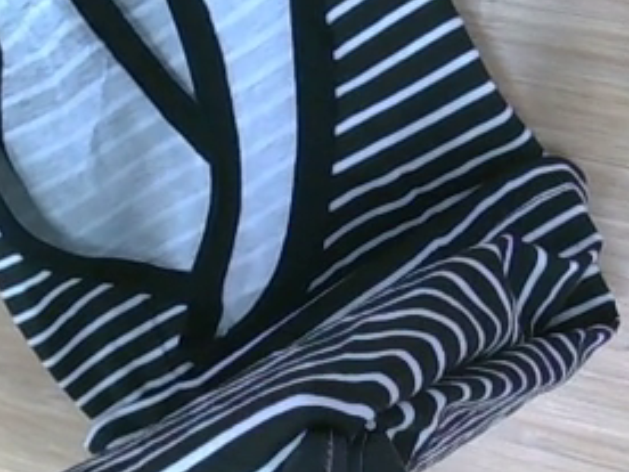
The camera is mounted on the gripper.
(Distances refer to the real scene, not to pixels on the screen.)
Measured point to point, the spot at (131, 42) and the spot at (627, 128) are 152 millimetres apart.
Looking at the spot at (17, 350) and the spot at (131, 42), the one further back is the spot at (17, 350).
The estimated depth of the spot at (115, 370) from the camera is 312 millimetres.
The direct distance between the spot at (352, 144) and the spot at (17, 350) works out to 158 millimetres.
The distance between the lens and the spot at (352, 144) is 267 millimetres.
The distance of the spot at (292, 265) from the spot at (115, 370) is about 81 millimetres.
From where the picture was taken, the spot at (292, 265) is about 277 millimetres away.
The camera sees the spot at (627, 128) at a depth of 253 millimetres.
